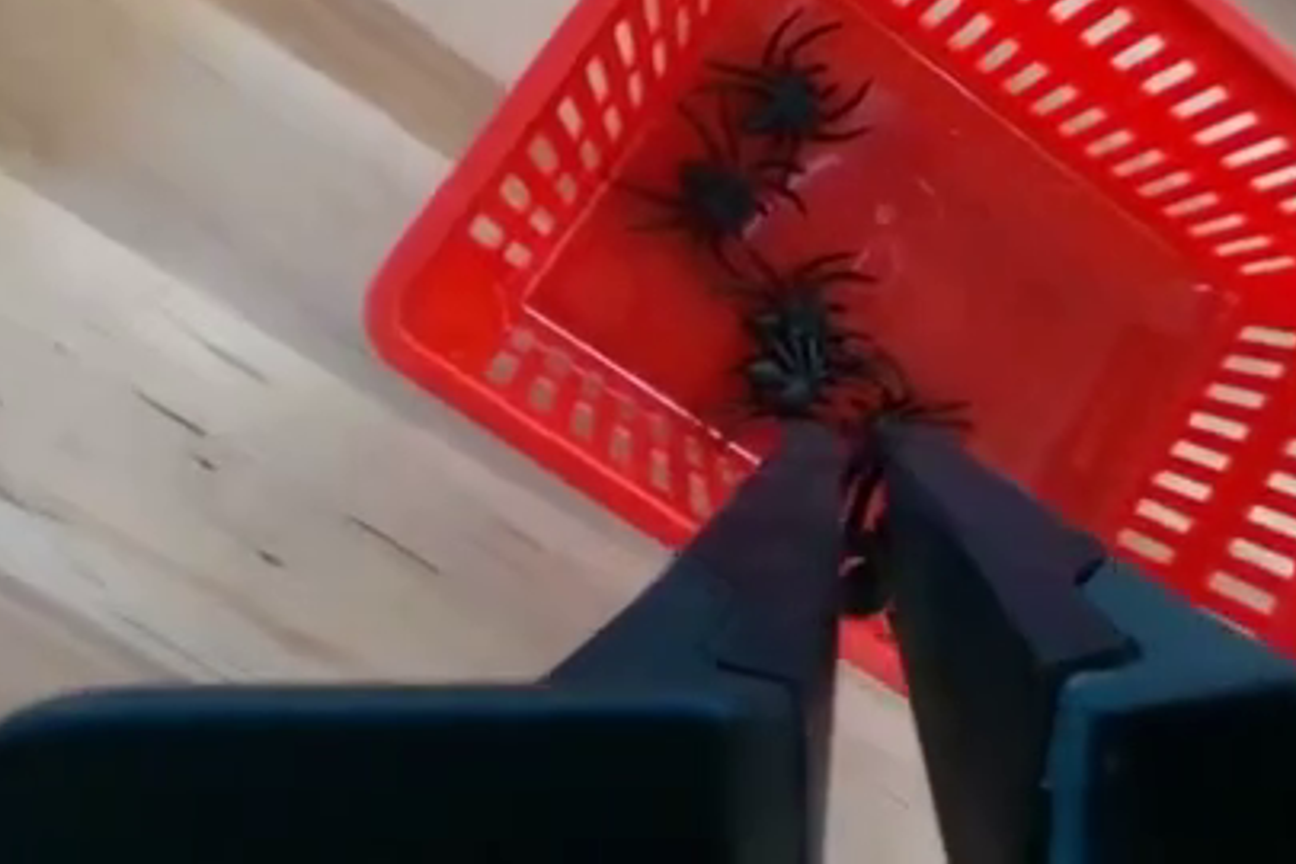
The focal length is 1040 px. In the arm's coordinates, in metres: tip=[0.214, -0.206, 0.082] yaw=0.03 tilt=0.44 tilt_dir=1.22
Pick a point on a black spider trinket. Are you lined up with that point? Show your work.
Black spider trinket: pixel (817, 366)
Where the gripper would land: (749, 405)
Gap right in the picture ≈ 0.013 m
Gap up in the picture ≈ 0.008 m
Picture right, in the arm's axes = (cos(yaw), sin(yaw)) = (cos(0.03), sin(0.03)) = (1.000, 0.030)
Picture up, in the arm's axes = (-sin(yaw), cos(yaw)) = (-0.030, 1.000)
Move = gap right × picture right + gap up × picture up = 0.013 × (1.000, 0.030) + 0.008 × (-0.030, 1.000) = (0.013, 0.008) m
New position = tip + move = (0.214, -0.206) + (0.013, 0.008) = (0.227, -0.198) m
Length of the move = √(0.013² + 0.008²) = 0.015 m
Lined up (within 0.02 m)? 0.015 < 0.02, so yes
